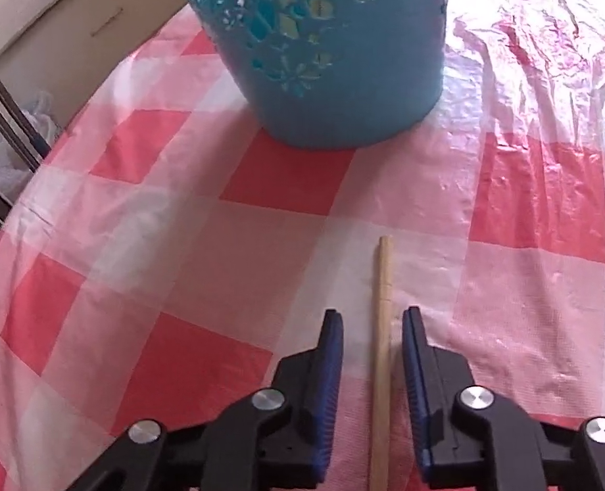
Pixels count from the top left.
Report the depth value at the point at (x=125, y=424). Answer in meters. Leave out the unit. 0.137
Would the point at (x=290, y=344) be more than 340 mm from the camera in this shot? no
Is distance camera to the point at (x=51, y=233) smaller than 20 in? yes
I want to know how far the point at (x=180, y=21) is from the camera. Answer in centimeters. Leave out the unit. 30.7
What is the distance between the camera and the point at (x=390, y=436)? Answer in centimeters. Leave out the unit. 11.1
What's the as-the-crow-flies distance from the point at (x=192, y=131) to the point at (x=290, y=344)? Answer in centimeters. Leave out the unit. 13.8
